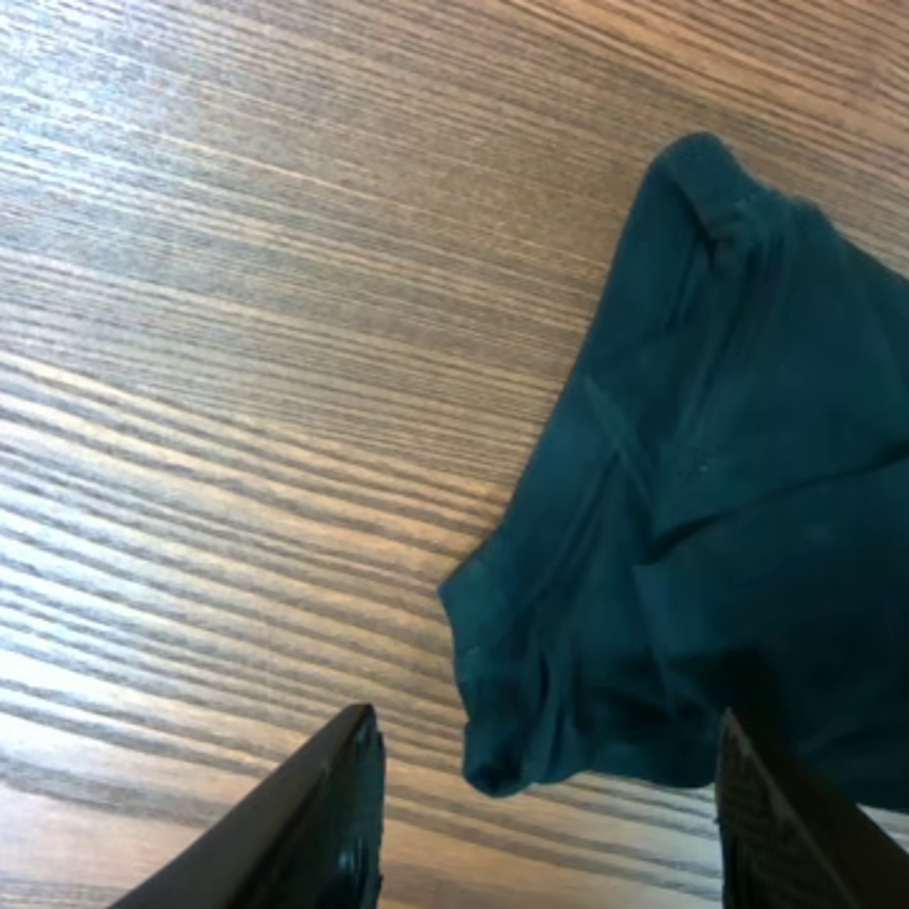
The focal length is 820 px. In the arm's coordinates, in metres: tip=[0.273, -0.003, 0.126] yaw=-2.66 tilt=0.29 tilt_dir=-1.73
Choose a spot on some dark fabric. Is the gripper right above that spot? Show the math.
Dark fabric: at (862, 534)
Where the gripper would land: (468, 465)
Offset right in the image ≈ 0.121 m
Offset up in the image ≈ -0.026 m
Image right, in the arm's axes = (cos(yaw), sin(yaw)) = (cos(-2.66), sin(-2.66)) = (-0.886, -0.463)
Image up, in the arm's axes = (-sin(yaw), cos(yaw)) = (0.463, -0.886)
Move = offset right × image right + offset up × image up = 0.121 × (-0.886, -0.463) + (-0.026) × (0.463, -0.886) = (-0.119, -0.033) m
Target = tip + move = (0.273, -0.003) + (-0.119, -0.033) = (0.154, -0.036) m
Length of the move = √((-0.119)² + (-0.033)²) = 0.123 m
Lined up (within 0.02 m)? 0.123 ≥ 0.02, so no
